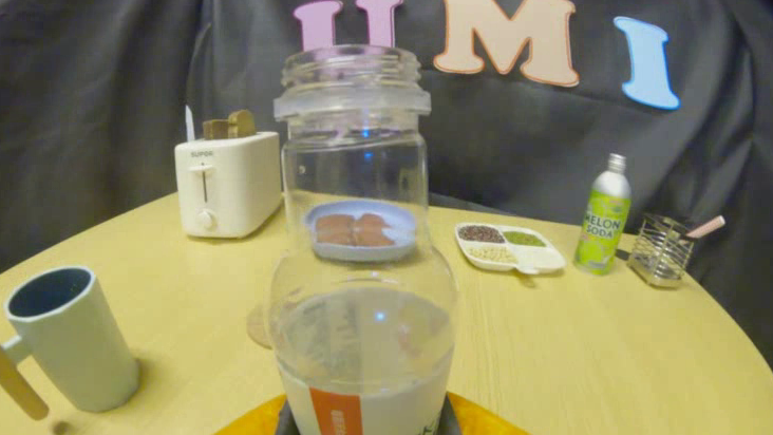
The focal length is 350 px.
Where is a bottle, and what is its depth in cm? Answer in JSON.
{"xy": [361, 300], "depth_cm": 8.5}
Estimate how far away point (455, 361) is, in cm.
26.4
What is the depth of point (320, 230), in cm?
8.5
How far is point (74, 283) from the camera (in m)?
0.200
